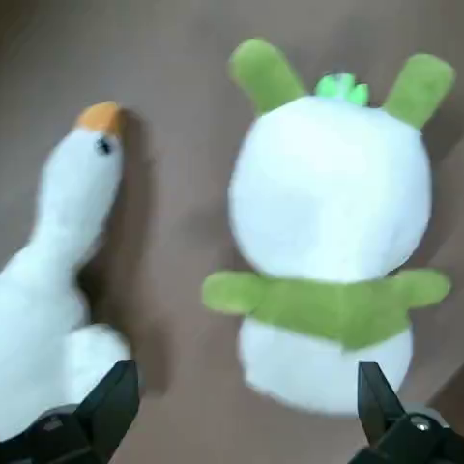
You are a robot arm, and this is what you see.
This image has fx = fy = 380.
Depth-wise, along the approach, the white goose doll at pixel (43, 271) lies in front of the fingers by 8.8 centimetres.
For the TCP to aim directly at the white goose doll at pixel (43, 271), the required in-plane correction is 13.9 centimetres to the left and 2.0 centimetres up.
